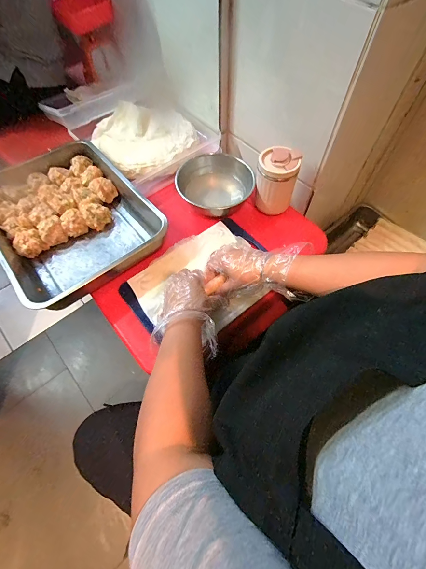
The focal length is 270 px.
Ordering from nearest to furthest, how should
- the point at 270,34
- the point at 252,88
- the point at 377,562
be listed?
the point at 377,562, the point at 270,34, the point at 252,88

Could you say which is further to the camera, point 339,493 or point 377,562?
point 339,493

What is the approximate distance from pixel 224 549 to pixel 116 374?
100.9 cm

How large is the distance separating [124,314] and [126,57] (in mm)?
814

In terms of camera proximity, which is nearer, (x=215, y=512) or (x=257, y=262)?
(x=215, y=512)

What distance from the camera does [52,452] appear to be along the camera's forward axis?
3.047 ft

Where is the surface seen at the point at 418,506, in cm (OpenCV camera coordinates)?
(7.9, 8.6, 10.1)

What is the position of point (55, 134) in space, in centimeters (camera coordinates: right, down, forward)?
(-49.9, -47.7, 90.0)

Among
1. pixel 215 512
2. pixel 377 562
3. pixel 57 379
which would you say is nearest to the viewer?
pixel 377 562

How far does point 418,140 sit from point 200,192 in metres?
0.565

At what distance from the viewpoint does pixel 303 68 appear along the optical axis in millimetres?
587

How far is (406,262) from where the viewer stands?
31.6 cm

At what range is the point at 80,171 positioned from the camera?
0.683 m

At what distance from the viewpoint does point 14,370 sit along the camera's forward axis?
1049 millimetres

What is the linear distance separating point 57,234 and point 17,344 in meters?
0.744

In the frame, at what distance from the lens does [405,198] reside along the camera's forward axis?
774 mm

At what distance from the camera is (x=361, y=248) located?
743 millimetres

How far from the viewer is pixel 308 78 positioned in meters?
0.604

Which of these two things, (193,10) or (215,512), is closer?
(215,512)

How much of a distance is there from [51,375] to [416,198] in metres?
1.354

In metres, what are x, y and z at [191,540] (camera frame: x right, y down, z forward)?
(-0.011, 0.134, 0.141)

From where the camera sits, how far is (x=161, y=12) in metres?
0.672

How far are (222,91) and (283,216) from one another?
34.0cm
